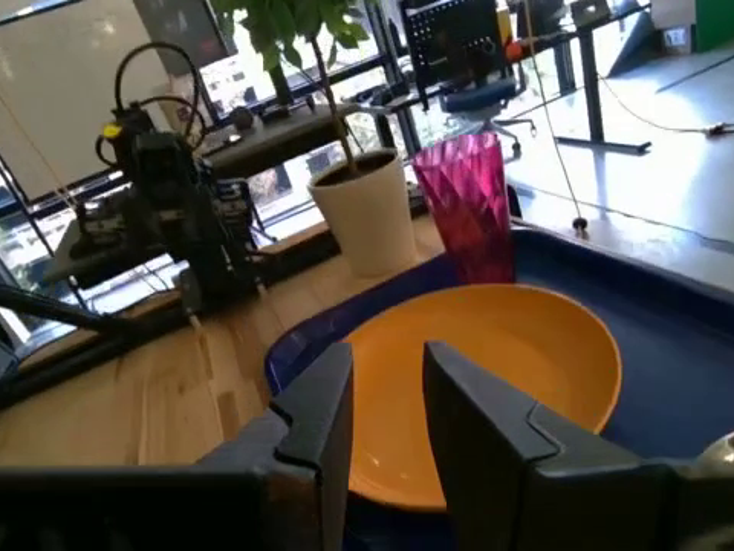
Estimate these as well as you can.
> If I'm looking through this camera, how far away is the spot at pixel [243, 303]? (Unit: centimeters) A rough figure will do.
73
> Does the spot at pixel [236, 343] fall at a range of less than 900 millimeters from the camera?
yes
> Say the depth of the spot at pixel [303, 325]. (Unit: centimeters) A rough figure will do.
57
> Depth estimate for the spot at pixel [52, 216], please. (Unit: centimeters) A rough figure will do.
310
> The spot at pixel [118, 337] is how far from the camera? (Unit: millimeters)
721
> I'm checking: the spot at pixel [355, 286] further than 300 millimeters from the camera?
yes
